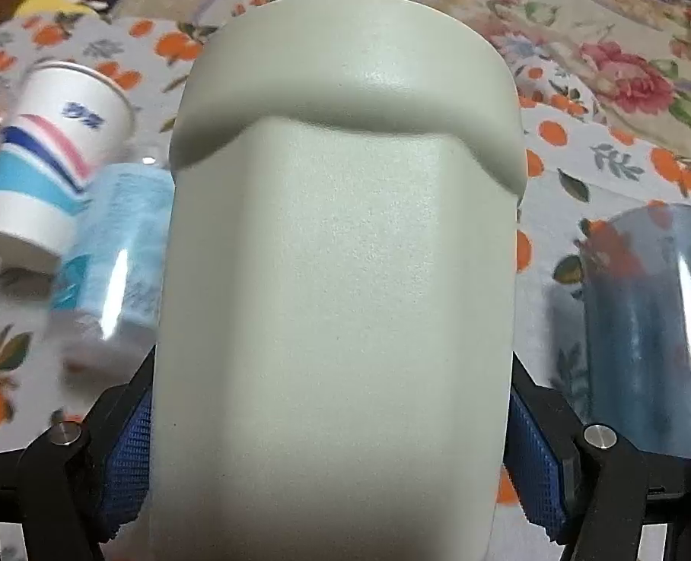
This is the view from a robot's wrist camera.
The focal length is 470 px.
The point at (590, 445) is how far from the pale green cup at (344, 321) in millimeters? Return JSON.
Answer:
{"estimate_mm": 52}
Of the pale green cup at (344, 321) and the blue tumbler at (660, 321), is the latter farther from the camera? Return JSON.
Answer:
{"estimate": true}
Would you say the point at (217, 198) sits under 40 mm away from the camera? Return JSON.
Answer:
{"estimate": false}
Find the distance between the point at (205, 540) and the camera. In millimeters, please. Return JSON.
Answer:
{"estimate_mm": 68}
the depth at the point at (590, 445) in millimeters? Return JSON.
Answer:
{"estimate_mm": 74}
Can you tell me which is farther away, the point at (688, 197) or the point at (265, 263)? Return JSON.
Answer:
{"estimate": "point at (688, 197)"}
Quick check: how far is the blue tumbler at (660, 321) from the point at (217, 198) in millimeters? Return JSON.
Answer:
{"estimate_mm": 152}
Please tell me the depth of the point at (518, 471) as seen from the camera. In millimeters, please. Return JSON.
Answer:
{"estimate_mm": 86}
